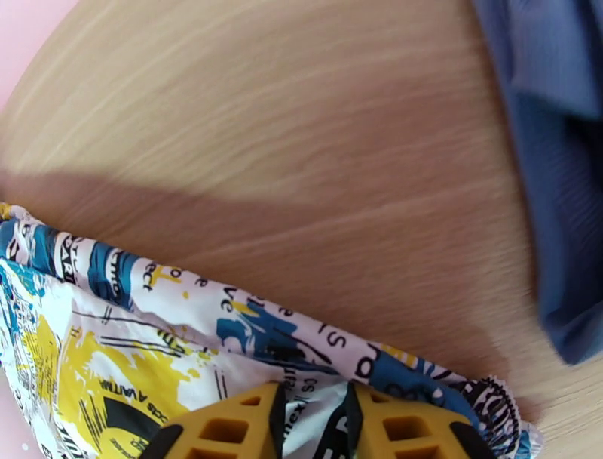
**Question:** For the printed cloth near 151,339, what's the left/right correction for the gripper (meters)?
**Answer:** For the printed cloth near 151,339: 0.056 meters left.

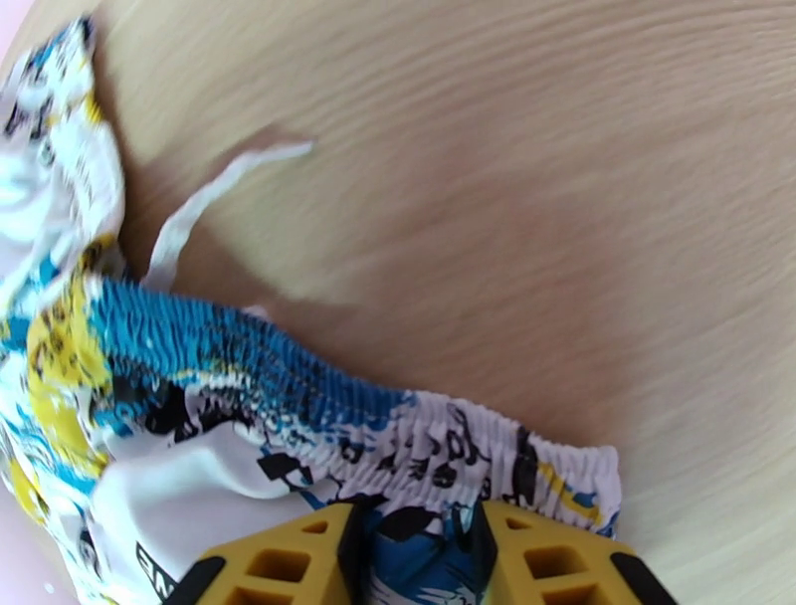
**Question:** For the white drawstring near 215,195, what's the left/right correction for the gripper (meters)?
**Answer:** For the white drawstring near 215,195: 0.052 meters left.

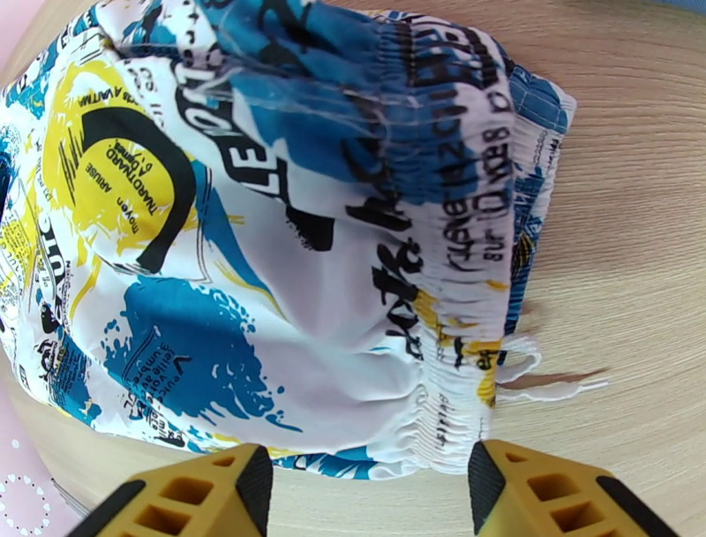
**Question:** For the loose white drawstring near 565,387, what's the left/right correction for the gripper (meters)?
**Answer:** For the loose white drawstring near 565,387: 0.082 meters right.

